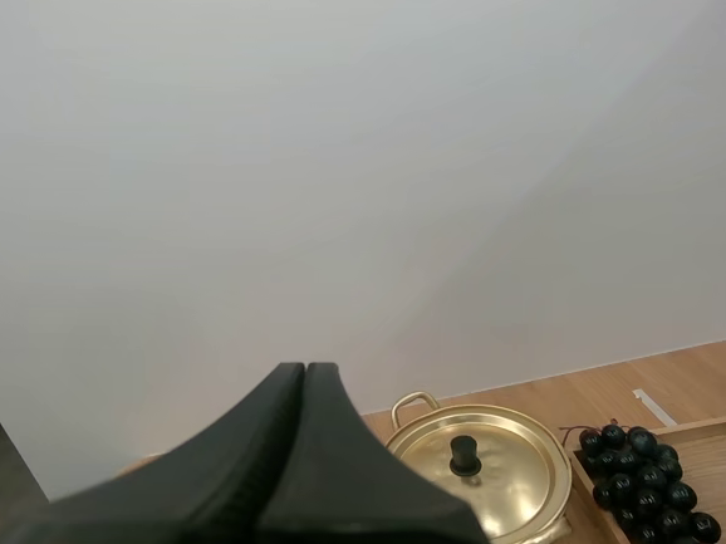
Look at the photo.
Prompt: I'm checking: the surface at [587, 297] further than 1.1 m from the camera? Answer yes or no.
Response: no

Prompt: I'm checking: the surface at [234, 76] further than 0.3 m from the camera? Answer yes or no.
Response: yes

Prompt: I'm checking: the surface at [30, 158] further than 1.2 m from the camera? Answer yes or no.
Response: no

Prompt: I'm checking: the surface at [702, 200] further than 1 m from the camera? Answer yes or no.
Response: no

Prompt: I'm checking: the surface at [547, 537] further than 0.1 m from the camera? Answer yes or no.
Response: yes

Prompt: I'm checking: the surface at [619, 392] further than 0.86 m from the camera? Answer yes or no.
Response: no

